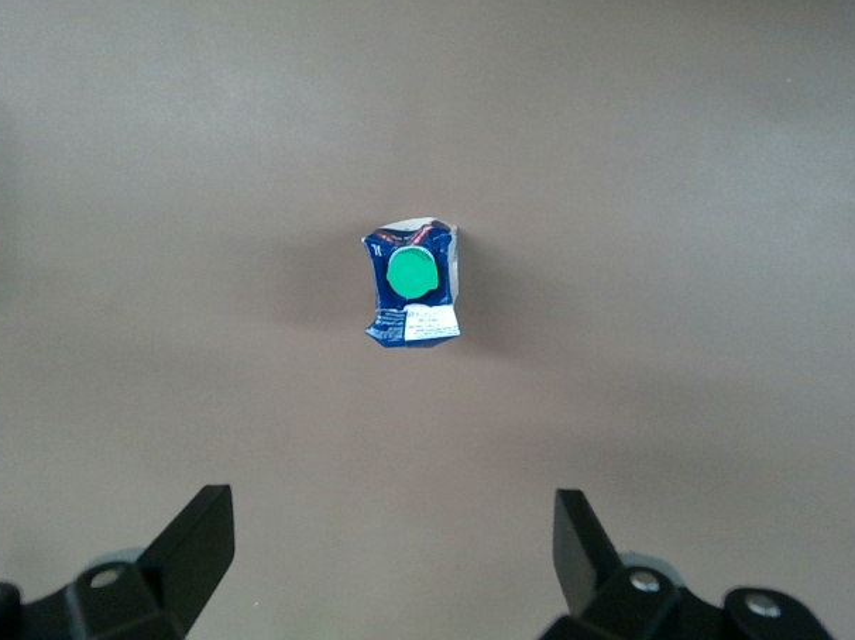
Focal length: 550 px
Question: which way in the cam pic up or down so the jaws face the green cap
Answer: Up

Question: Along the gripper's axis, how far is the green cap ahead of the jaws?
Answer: 19.8cm

